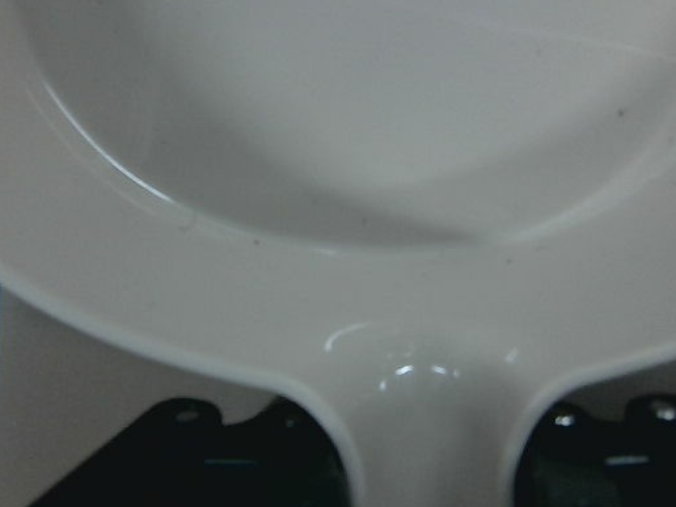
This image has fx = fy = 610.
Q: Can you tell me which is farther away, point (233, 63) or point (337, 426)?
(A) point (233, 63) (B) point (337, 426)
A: (A) point (233, 63)
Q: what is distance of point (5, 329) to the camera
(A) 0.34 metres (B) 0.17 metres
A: (B) 0.17 metres
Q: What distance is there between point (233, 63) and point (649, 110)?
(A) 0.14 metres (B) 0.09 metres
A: (B) 0.09 metres
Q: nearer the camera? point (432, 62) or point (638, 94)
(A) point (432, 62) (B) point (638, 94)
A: (B) point (638, 94)
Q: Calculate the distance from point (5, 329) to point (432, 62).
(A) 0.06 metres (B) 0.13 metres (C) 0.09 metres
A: (B) 0.13 metres
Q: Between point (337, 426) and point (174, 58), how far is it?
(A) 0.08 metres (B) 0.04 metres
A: (A) 0.08 metres
